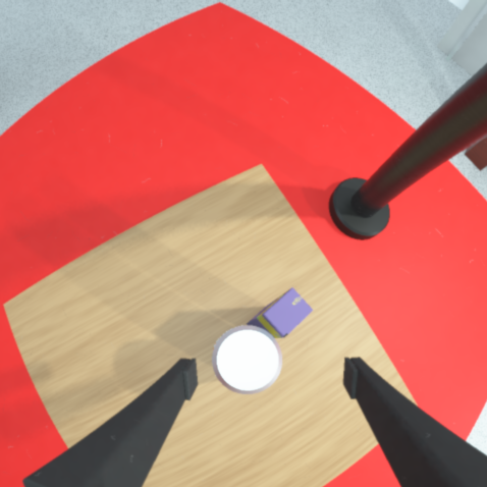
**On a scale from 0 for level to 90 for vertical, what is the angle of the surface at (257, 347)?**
roughly 0 deg

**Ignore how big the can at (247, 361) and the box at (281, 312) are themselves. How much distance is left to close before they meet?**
roughly 0.6 cm

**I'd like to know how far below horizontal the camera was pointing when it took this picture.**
roughly 71 deg

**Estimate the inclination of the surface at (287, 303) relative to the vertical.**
roughly 89 deg

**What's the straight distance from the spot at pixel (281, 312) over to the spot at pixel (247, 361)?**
roughly 4.7 cm

